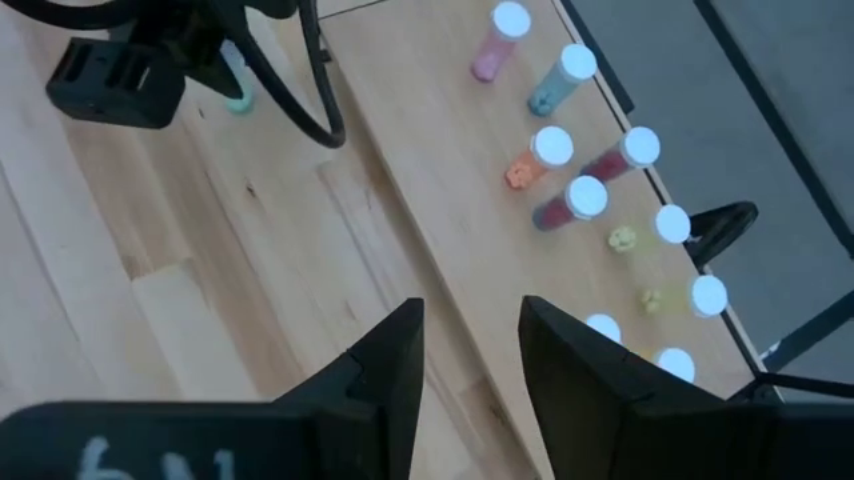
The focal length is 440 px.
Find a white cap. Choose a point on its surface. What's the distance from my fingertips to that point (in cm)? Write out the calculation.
Where the fingertips would meet: pixel (474, 315), depth ~ 10.9 cm
White cap: pixel (638, 146), depth ~ 29.0 cm
Forward = object depth - fingertip depth = 29.0 - 10.9 = 18.1 cm
Right of the fingertips ~ 12.8 cm
Down from the fingertips ~ -8.3 cm
Straight-line distance = sqrt(forward**2 + right**2 + down**2) = sqrt(18.1**2 + 12.8**2 + (-8.3)**2) = 23.7 cm
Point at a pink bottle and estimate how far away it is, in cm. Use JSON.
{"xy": [499, 48], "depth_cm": 30.6}
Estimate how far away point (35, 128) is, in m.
0.316
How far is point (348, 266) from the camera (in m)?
0.344
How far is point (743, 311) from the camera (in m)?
1.407
